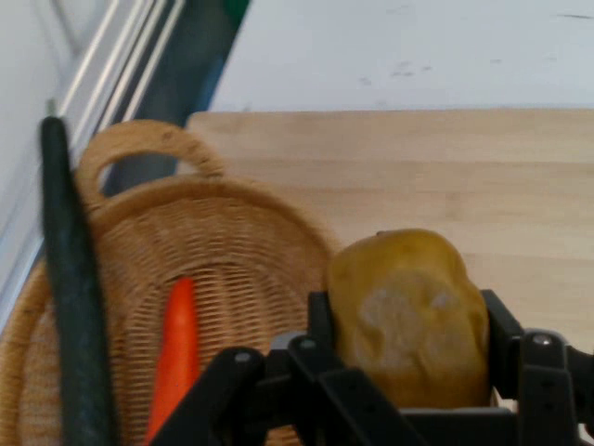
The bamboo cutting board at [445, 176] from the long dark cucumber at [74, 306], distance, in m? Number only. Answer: 0.285
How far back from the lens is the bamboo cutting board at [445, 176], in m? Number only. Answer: 0.437
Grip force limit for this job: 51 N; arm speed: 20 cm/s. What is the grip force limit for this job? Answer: 51 N
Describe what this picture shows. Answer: A black gripper holds a lumpy yellow-brown item over a light wooden surface, next to a wicker basket with a long dark green vegetable and a pointed orange-red item.
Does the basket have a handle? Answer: Yes, the basket has a handle.
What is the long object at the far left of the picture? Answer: A dark green cucumber
